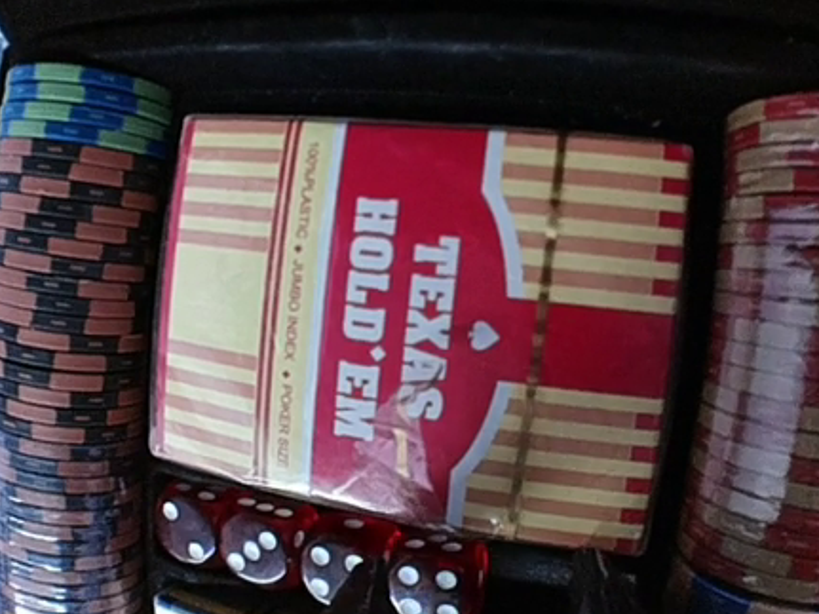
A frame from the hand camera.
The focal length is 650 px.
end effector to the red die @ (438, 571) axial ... 0.7 centimeters
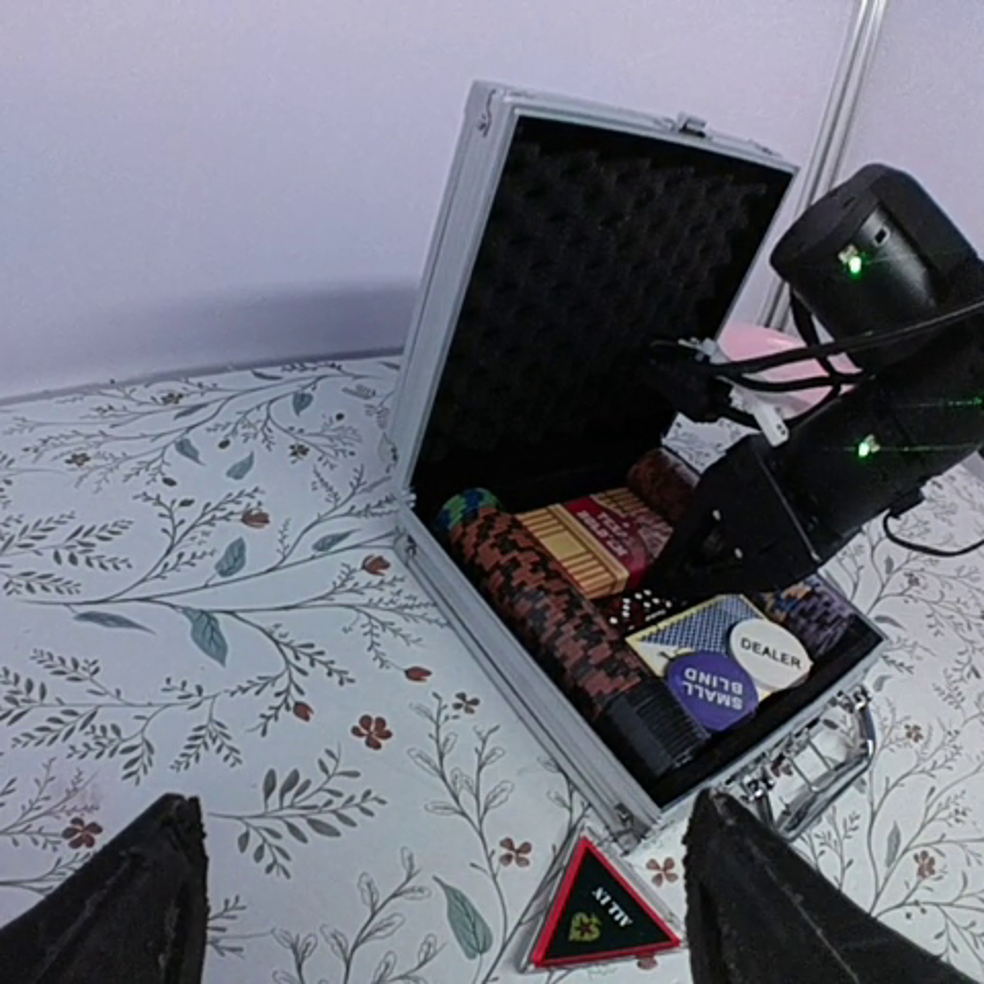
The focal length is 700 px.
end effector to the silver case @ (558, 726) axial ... 14.4 centimeters
